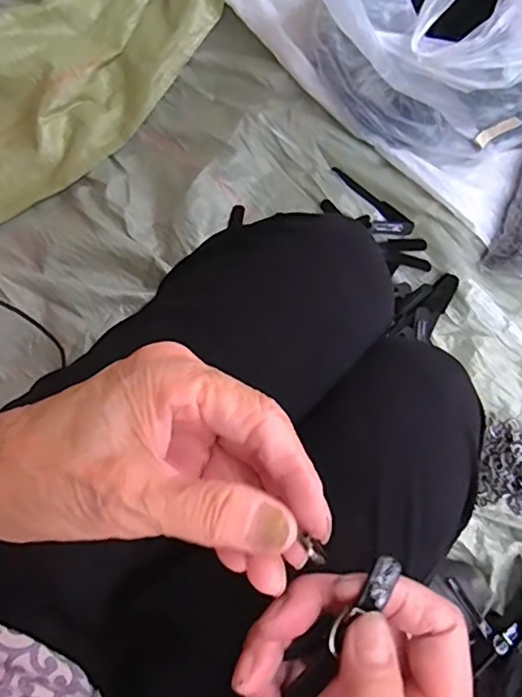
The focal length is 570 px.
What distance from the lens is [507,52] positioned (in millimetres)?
611

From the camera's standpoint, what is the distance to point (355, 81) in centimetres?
74.6

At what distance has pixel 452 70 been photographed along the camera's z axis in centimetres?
62.4

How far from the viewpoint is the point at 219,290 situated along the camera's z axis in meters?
0.321

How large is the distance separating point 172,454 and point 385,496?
4.97 inches

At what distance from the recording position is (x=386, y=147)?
756 millimetres

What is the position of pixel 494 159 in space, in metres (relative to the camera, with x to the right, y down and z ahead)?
(0.321, -0.260, 0.759)

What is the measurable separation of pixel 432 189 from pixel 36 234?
532mm

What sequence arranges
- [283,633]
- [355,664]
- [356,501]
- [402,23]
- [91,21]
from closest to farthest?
1. [355,664]
2. [283,633]
3. [356,501]
4. [402,23]
5. [91,21]

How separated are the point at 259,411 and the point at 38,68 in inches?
29.42

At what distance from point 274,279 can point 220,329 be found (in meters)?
0.041

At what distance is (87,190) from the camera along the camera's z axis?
0.768 metres

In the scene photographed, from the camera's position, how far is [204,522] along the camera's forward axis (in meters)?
0.195

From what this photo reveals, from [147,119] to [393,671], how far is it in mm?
754

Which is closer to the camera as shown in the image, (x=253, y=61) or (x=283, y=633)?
(x=283, y=633)

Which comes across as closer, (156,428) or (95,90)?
(156,428)

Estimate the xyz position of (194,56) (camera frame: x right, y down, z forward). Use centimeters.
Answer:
(-9.6, -42.0, 79.8)

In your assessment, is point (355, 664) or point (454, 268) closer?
point (355, 664)

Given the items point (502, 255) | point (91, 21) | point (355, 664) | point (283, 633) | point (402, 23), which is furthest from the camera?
point (91, 21)

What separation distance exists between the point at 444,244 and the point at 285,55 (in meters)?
0.354

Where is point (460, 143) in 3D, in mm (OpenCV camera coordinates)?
(268, -276, 740)

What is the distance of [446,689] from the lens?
21.1 cm

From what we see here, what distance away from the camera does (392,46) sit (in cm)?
62.4
